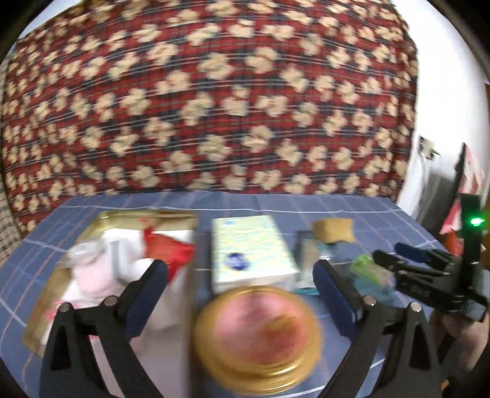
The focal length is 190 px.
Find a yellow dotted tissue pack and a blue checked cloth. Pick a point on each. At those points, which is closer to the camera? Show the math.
Yellow dotted tissue pack: at (250, 252), depth ~ 22.1 cm
Blue checked cloth: at (380, 224), depth ~ 39.7 cm
Depths: 22.1 < 39.7
Answer: yellow dotted tissue pack
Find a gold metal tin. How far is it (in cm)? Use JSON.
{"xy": [227, 366], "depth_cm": 10.3}
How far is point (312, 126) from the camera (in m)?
0.449
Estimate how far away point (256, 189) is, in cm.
52.9
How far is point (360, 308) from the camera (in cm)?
6.2
